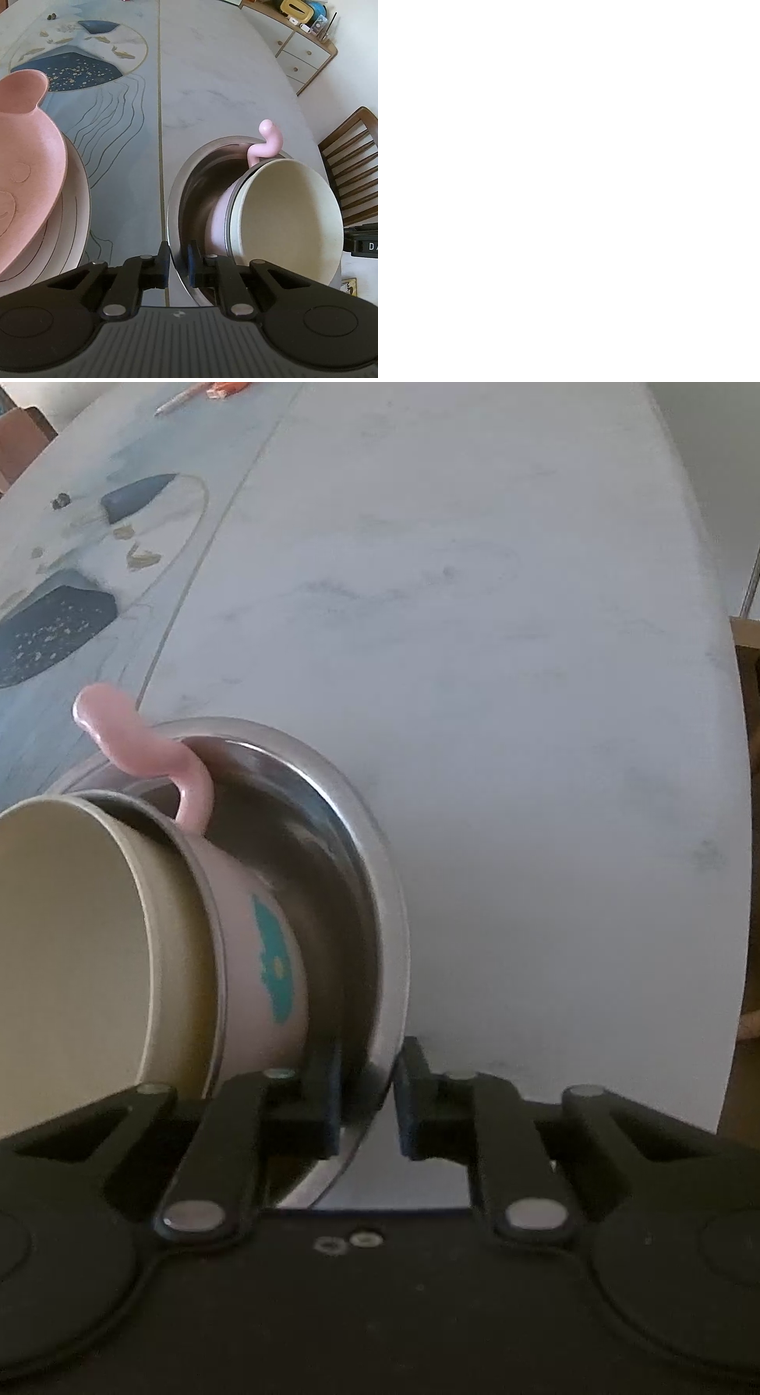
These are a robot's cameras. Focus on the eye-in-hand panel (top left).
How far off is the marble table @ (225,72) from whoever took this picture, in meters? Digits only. 0.352
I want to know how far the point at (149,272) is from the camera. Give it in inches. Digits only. 3.7
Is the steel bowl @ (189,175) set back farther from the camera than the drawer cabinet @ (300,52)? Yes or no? No
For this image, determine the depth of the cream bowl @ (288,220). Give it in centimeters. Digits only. 17.3
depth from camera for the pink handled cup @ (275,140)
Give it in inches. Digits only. 6.8
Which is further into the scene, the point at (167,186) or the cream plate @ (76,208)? point at (167,186)
